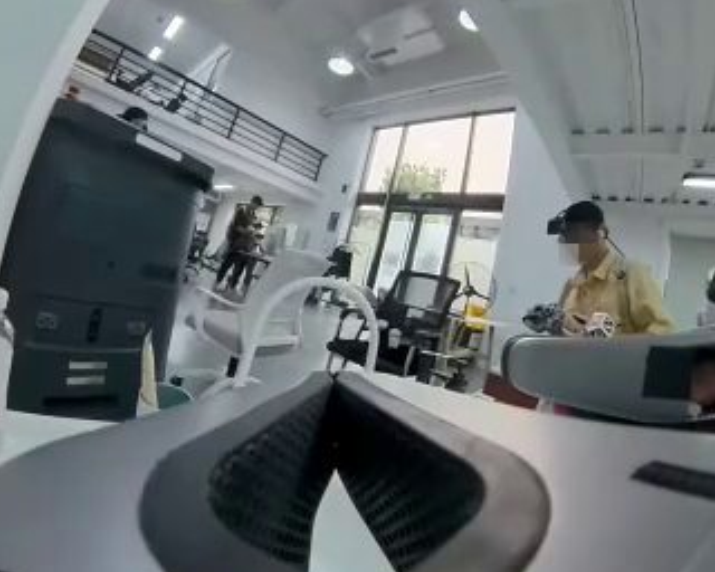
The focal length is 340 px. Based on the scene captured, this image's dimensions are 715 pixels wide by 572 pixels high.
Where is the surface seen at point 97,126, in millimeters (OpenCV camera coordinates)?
(-529, -301, 516)

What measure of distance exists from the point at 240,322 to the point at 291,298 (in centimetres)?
34.7

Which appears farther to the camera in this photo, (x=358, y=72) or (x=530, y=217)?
(x=358, y=72)

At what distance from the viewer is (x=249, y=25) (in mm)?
4614

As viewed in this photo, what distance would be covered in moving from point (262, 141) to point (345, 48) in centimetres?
240.7

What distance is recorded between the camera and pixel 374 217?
6.485 meters

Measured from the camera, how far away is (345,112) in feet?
21.311

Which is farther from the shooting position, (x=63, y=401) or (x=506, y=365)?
(x=63, y=401)

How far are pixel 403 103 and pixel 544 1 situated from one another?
199.07 inches

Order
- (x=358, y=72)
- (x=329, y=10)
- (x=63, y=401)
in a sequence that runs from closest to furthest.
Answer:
1. (x=63, y=401)
2. (x=329, y=10)
3. (x=358, y=72)

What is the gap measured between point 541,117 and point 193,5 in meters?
5.501

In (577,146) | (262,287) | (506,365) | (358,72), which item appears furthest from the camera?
(358,72)

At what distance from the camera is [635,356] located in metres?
0.115

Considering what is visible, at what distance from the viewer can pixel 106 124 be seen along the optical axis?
20.76 inches

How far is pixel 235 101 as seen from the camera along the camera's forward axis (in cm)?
522.9

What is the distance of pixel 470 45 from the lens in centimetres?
462.6

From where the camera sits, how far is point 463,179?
17.882 feet

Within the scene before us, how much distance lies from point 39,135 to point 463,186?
5.748 metres

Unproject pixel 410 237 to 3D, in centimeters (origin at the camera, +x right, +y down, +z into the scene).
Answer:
(95.5, -85.0, 604.1)

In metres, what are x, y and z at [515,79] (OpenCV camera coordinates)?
(1.082, -1.319, 1.861)

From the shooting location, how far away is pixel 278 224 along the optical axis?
6.695 m

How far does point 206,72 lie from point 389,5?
11.377ft

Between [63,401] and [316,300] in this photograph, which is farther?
[316,300]
